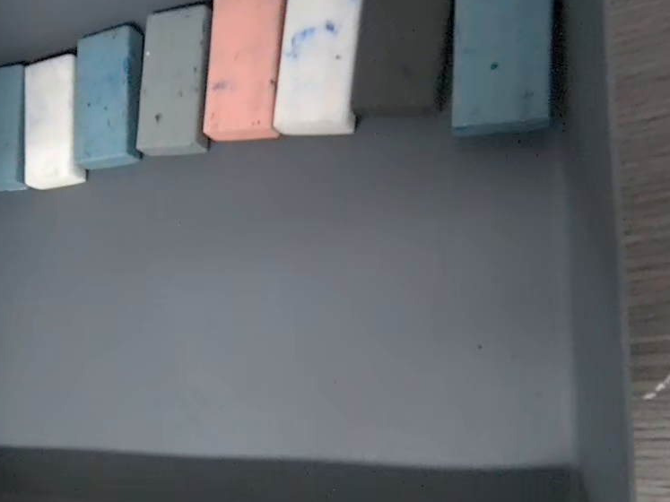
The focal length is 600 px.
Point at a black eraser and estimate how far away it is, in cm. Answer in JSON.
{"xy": [406, 10], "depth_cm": 17.2}
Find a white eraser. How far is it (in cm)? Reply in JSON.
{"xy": [322, 14], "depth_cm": 18.4}
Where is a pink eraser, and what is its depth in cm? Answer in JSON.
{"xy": [245, 6], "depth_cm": 19.5}
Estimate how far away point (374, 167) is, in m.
0.19
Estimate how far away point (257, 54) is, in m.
0.19
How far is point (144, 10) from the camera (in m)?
0.21
